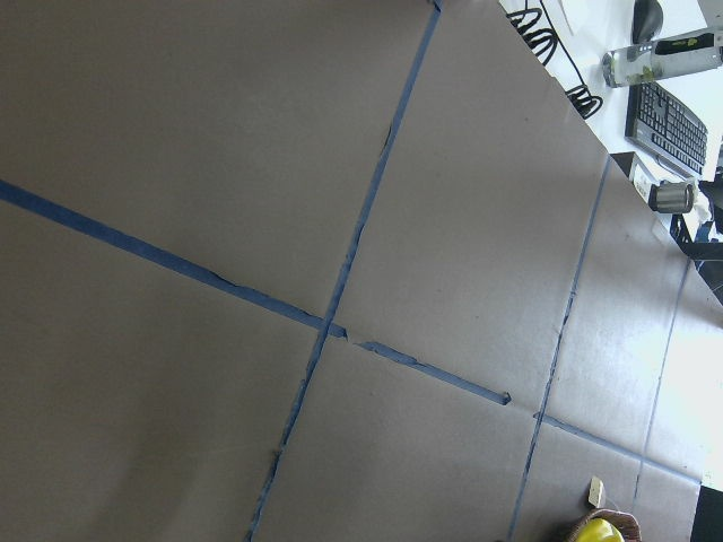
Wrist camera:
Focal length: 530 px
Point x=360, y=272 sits 47 centimeters from the camera.
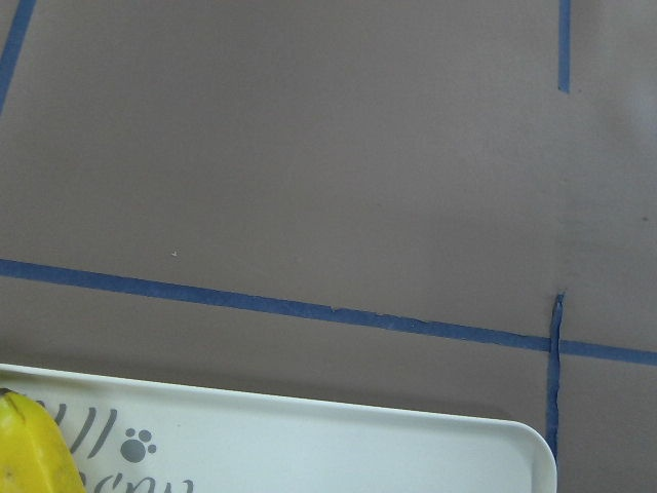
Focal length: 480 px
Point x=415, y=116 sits 36 centimeters from the camera.
